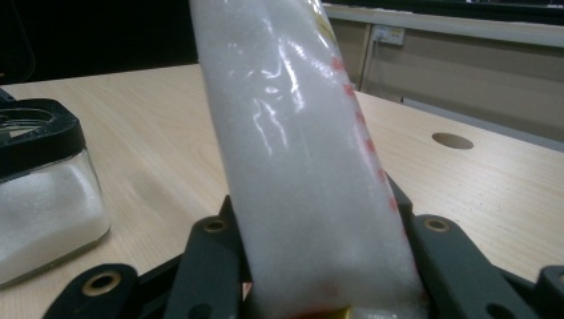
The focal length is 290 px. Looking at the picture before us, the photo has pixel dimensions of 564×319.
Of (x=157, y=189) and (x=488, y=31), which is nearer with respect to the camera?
(x=157, y=189)

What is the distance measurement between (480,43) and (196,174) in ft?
3.338

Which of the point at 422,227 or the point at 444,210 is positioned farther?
the point at 444,210

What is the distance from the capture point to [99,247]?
19.0 cm

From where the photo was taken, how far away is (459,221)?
0.238 meters

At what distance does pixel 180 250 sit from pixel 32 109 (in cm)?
12.5

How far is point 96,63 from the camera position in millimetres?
659

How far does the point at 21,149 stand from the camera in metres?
0.139

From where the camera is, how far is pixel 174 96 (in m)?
0.451

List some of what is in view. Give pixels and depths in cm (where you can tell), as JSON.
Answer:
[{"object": "jar", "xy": [40, 193], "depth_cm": 15.4}, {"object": "pouch", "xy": [306, 165]}]

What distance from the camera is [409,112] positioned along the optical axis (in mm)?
456

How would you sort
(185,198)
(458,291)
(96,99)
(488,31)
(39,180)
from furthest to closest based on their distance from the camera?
(488,31)
(96,99)
(185,198)
(39,180)
(458,291)

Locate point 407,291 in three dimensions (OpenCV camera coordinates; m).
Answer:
(0.027, 0.028, 0.062)

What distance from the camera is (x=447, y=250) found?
6.7cm

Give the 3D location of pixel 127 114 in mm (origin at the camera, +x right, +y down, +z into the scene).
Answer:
(-204, -59, 381)

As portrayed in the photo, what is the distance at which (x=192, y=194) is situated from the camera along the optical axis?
24.5 centimetres

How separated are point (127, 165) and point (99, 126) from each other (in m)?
0.109

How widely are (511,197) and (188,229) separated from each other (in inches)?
11.55
